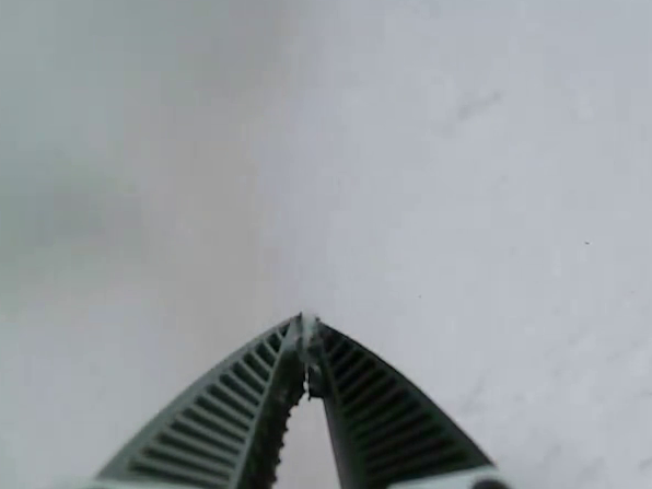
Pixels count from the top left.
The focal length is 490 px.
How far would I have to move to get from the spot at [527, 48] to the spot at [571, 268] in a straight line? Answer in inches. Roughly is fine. My estimate is 4 in.
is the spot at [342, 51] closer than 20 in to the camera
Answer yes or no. yes
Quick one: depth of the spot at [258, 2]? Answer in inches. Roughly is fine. Close to 7 in.
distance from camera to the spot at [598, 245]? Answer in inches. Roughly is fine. Around 8 in.
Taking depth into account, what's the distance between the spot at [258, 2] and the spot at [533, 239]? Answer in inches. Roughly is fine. The distance is about 6 in.
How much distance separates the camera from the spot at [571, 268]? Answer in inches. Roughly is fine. I'd say 8 in.
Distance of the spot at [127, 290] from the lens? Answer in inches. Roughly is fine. That's 8 in.
